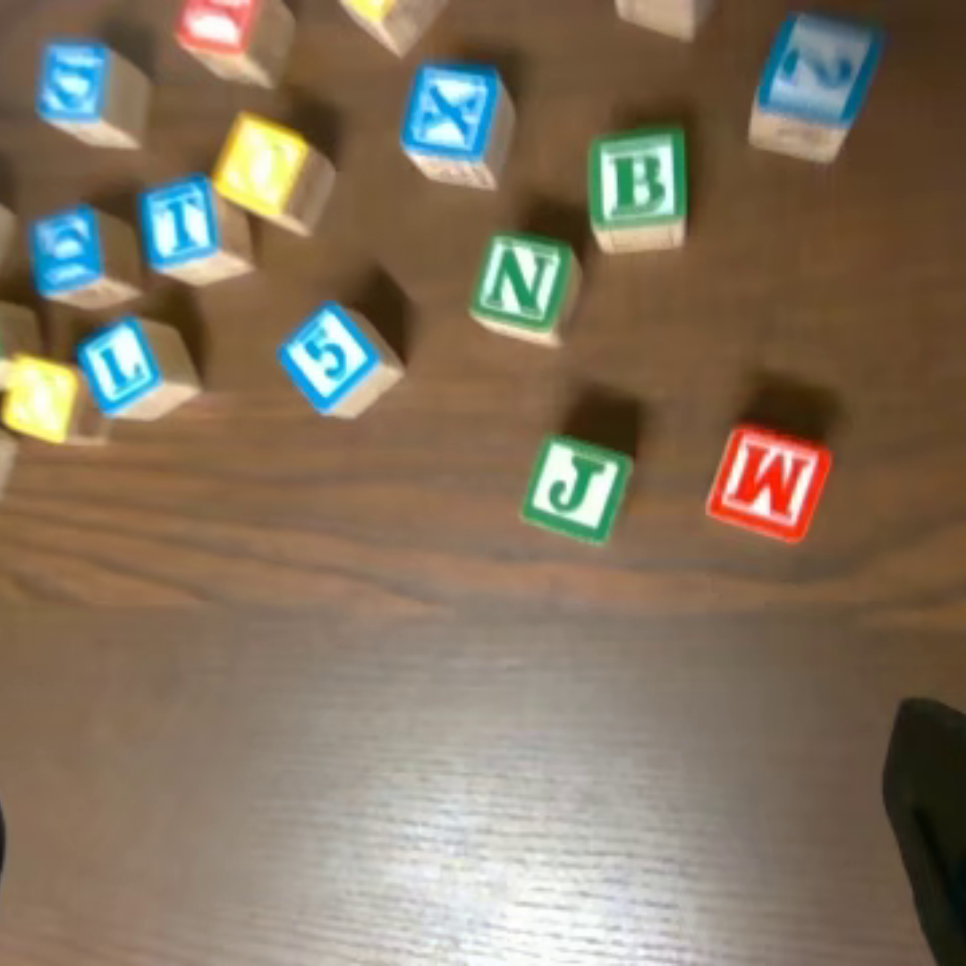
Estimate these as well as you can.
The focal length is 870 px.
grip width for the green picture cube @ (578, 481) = 3.1 cm
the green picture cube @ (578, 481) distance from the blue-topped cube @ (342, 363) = 9.4 cm
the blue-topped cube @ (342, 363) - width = 3.3 cm
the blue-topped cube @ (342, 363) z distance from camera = 31.3 cm
